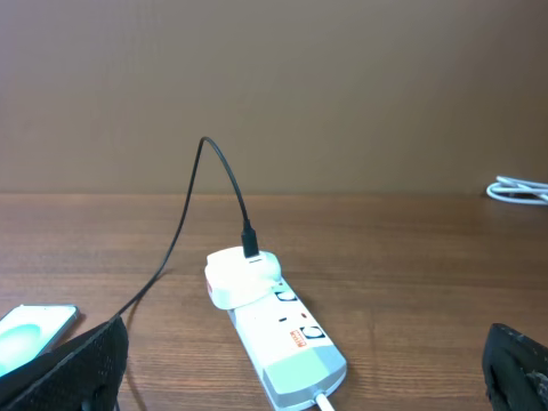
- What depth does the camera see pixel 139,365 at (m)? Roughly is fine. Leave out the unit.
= 0.33
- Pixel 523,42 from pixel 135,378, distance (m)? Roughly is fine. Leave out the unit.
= 0.65
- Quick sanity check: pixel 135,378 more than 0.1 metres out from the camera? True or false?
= true
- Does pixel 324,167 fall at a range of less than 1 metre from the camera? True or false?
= true
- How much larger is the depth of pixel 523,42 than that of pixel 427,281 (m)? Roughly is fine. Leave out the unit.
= 0.11
